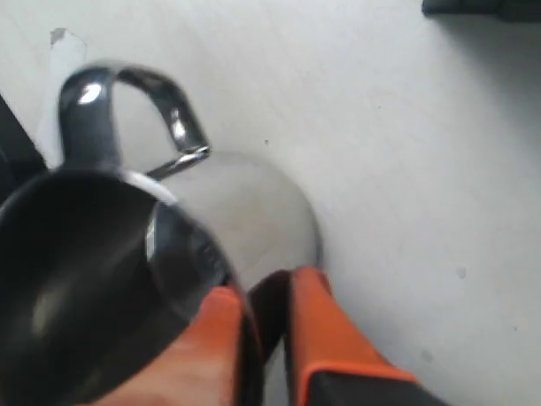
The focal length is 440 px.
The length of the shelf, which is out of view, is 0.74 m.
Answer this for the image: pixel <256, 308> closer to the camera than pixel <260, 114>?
yes
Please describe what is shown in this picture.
A shiny metal mug with a handle is tilted beside orange and black gripper fingers above a pale surface, with dark objects partly visible at the edges.
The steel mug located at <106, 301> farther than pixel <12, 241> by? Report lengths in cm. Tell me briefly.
Just about 2.3 cm.
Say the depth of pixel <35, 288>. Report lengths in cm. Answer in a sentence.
It's roughly 13.4 cm from the lens.
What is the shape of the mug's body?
The body of the mug is cylindrical.
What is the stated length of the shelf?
The stated length of the shelf is 0.74 m.
